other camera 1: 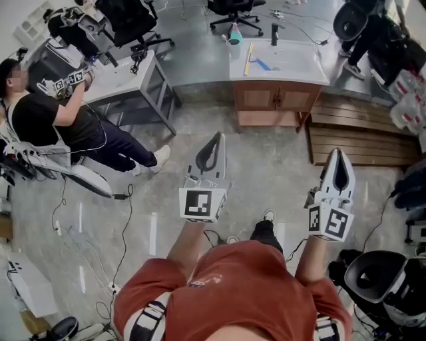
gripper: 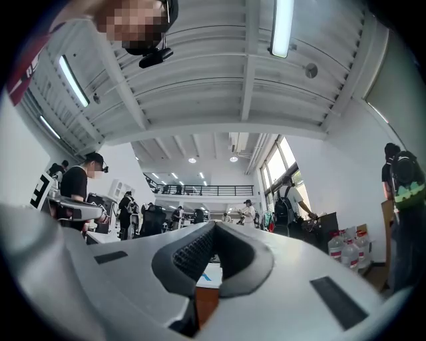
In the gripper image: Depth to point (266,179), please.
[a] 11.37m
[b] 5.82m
b

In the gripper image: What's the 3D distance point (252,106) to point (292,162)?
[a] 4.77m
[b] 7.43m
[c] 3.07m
c

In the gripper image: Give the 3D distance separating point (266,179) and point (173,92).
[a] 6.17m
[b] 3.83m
a

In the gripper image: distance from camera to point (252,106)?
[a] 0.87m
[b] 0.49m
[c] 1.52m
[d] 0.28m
c

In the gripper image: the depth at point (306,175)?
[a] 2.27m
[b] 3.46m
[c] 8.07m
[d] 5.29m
a

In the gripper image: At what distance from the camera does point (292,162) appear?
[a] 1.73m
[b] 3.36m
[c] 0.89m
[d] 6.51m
b

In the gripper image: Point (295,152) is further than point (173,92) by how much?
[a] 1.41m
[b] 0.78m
a

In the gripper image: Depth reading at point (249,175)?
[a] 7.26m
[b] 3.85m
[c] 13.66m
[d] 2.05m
a

